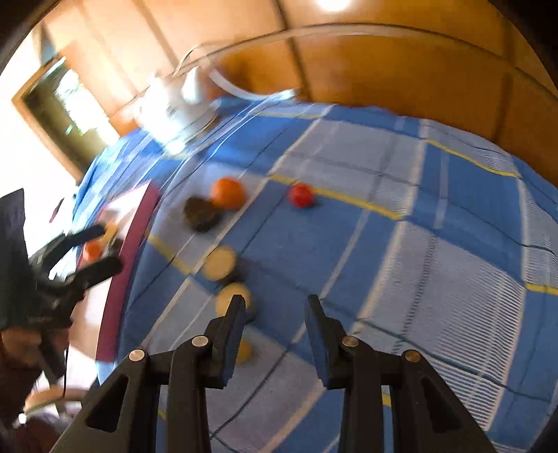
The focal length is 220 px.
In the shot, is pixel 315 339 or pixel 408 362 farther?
pixel 315 339

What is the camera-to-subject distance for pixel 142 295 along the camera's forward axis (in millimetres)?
215

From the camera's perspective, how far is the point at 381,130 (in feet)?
0.841

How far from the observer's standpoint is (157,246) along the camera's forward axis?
245 mm

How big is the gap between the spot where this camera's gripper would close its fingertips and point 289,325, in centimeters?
5.4

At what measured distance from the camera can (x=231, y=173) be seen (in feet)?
0.964

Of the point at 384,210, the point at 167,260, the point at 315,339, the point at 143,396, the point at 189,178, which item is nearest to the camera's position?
the point at 143,396

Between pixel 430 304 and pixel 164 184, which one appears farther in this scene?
pixel 164 184

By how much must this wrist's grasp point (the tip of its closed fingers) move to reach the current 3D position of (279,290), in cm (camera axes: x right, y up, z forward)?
(0.3, -0.6, 6.1)

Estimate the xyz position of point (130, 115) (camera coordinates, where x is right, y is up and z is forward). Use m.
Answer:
(-0.764, 0.675, 0.790)

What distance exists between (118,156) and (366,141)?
3.008ft

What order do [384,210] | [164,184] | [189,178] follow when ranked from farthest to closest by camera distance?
[164,184] > [189,178] > [384,210]

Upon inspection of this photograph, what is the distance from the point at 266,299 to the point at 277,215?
94 millimetres

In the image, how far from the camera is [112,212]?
14.66 inches

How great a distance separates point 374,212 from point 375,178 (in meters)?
0.049

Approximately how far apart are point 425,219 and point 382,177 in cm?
7.1

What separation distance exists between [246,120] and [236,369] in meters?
0.415

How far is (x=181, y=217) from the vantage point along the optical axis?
270 mm

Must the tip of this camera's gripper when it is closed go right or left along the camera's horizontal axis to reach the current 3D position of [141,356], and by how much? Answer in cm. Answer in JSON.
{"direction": "left", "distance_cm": 5.1}

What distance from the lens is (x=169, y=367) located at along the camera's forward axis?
0.065 m

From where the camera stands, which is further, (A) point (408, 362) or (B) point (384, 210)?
(B) point (384, 210)

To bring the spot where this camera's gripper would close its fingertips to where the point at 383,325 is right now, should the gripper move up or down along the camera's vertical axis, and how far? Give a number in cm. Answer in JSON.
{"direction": "down", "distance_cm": 2.9}

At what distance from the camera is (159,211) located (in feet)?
0.915

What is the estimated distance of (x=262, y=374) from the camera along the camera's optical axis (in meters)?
0.154

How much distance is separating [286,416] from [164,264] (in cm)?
21.4

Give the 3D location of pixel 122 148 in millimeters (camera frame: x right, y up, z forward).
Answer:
(-660, 410, 690)

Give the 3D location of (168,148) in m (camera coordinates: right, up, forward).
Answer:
(-0.243, 0.219, 0.414)
